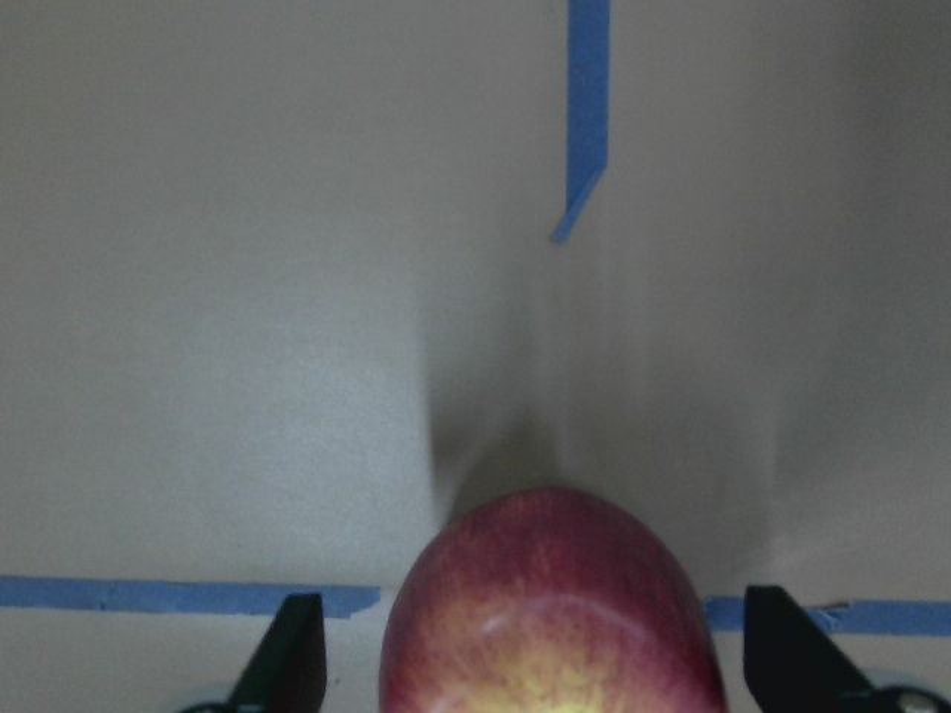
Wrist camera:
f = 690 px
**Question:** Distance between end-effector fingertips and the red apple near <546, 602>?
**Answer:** 3.2 cm

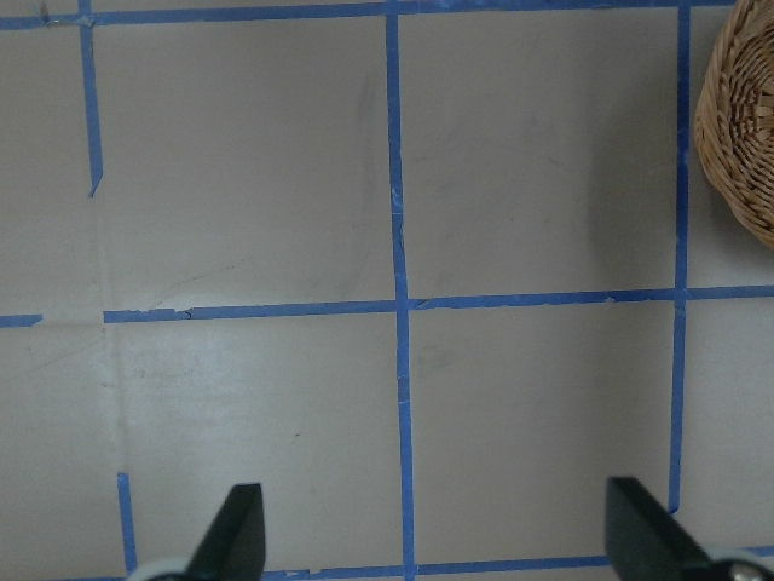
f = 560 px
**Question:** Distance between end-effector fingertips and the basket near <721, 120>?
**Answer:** 36.4 cm

